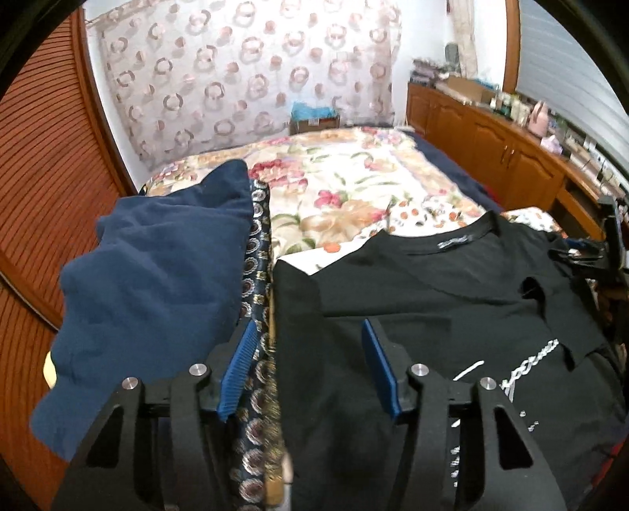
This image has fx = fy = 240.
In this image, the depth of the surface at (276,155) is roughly 98.6 centimetres.
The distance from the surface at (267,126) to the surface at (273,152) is 81.2 centimetres.
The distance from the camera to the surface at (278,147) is 103.8 centimetres.
